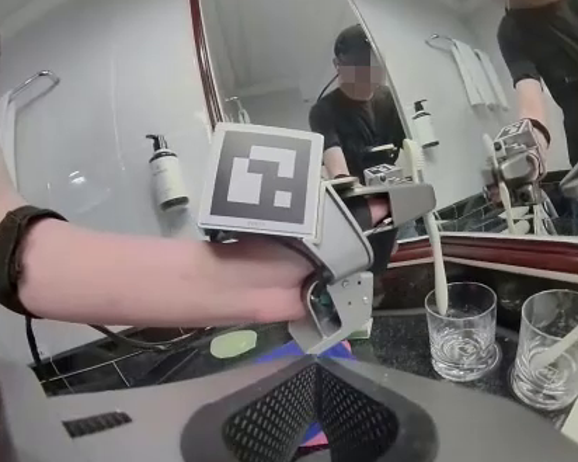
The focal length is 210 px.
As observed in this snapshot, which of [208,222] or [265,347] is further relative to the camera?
[265,347]

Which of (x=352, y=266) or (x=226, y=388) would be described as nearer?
(x=226, y=388)

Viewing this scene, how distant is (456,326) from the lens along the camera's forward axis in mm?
153

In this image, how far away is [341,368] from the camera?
8.7 cm

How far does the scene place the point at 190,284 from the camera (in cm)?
11.9

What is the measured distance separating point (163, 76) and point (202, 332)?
656 millimetres

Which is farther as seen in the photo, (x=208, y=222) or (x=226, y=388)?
(x=208, y=222)

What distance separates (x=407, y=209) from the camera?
0.144 meters

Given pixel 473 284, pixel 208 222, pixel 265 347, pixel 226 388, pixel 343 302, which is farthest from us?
pixel 265 347

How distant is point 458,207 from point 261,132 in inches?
35.74

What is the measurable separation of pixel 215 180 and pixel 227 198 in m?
0.012

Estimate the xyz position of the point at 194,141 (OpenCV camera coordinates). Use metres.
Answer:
(-0.228, -0.214, 0.477)

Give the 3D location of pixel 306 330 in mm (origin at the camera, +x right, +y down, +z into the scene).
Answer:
(12, 75, 148)

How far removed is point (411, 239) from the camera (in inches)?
11.72

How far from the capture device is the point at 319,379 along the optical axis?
0.091 meters

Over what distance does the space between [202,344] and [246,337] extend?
0.121 metres

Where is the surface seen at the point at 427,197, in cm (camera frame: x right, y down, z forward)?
(11.5, -3.0, 15.4)

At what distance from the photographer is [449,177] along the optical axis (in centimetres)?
67.5

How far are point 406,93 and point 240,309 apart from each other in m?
0.873

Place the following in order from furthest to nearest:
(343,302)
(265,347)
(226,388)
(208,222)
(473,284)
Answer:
(265,347) > (473,284) > (343,302) > (208,222) > (226,388)

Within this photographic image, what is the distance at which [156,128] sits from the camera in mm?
452

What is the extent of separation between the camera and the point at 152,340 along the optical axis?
44.8cm

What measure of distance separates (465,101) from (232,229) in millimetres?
1200
